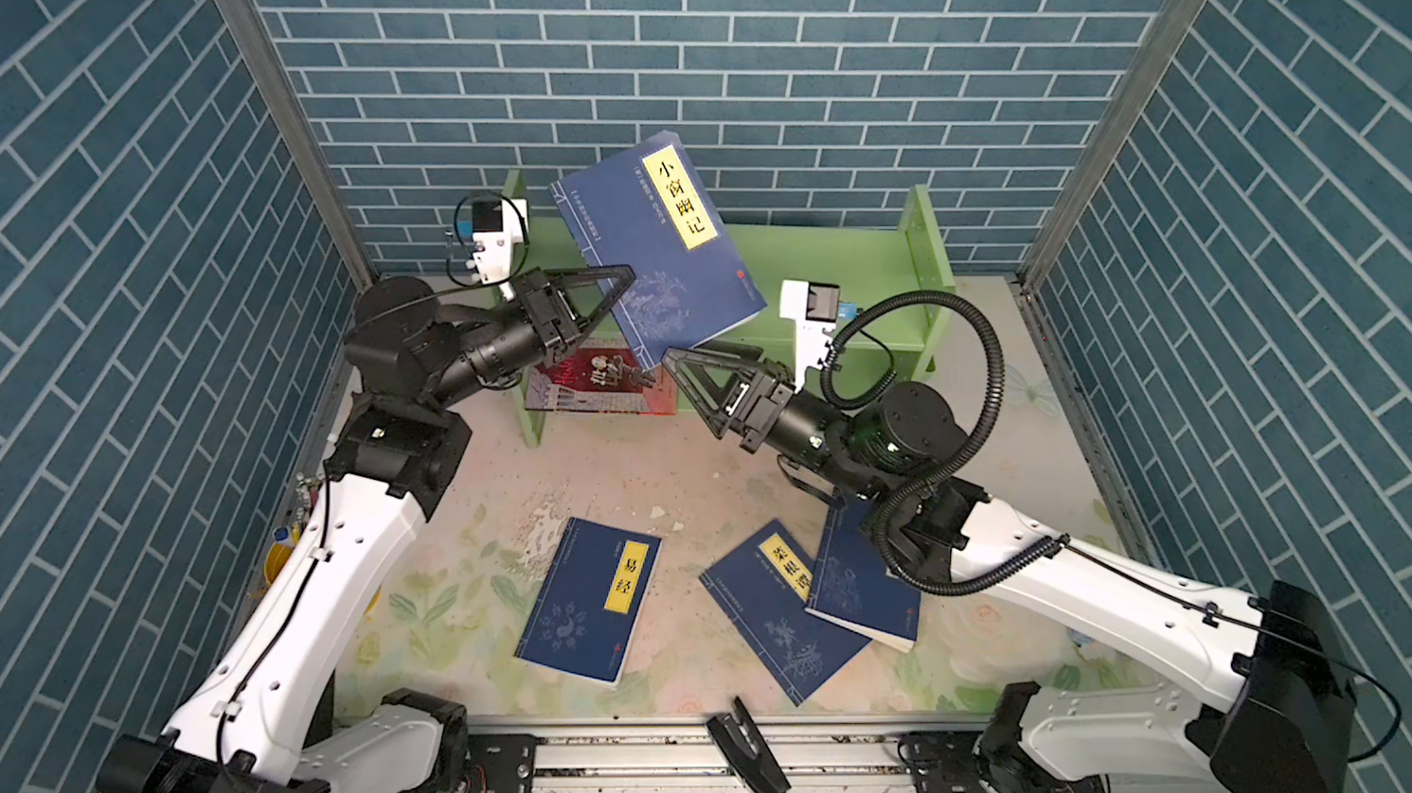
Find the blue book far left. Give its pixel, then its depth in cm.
(590, 600), 86.6 cm
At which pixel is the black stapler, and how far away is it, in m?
(741, 743), 0.760 m
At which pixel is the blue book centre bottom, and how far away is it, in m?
(762, 585), 0.886 m
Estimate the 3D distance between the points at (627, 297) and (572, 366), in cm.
35.9
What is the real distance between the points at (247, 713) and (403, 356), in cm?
22.5
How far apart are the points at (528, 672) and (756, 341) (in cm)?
49.8
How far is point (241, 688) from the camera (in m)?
0.405
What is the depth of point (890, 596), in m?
0.845
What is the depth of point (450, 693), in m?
0.810
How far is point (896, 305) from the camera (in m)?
0.531
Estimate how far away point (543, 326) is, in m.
0.548
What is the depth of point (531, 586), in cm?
89.2
